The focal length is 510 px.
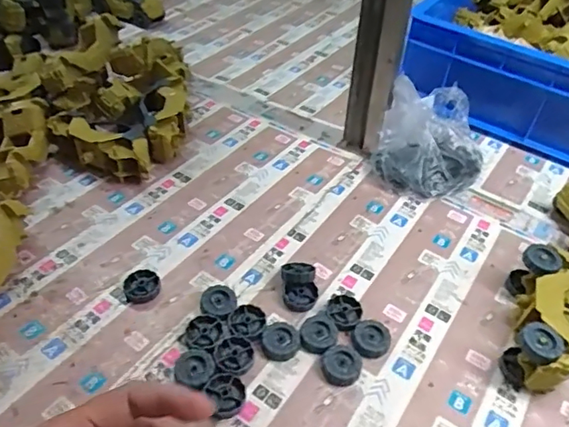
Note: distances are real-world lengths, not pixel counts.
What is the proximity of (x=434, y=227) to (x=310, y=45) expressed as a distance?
0.574m

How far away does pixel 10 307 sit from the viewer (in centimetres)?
55.5

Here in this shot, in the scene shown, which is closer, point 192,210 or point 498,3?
point 192,210

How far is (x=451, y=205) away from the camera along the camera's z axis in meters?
0.701

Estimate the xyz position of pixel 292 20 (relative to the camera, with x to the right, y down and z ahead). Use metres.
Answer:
(0.018, -0.449, 1.196)

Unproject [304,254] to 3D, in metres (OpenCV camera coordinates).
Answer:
(0.023, 0.049, 0.612)

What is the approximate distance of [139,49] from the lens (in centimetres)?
83.7

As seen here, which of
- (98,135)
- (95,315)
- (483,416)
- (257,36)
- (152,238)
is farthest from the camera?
(257,36)

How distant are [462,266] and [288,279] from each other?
21.8cm

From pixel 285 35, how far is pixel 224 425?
0.883m

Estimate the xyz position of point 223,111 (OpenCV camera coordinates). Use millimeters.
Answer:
(-102, -172, 867)

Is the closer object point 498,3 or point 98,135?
point 98,135

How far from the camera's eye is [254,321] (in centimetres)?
53.4

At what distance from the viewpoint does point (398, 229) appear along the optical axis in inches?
26.09

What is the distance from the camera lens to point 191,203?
683mm

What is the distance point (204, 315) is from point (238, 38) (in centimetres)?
75.2

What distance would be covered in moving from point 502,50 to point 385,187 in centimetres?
26.6

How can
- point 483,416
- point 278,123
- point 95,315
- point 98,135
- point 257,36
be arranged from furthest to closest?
1. point 257,36
2. point 278,123
3. point 98,135
4. point 95,315
5. point 483,416

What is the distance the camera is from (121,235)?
0.636 m

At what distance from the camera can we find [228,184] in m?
0.717

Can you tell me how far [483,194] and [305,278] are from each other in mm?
313

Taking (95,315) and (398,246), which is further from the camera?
(398,246)

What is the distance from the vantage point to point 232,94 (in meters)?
0.911
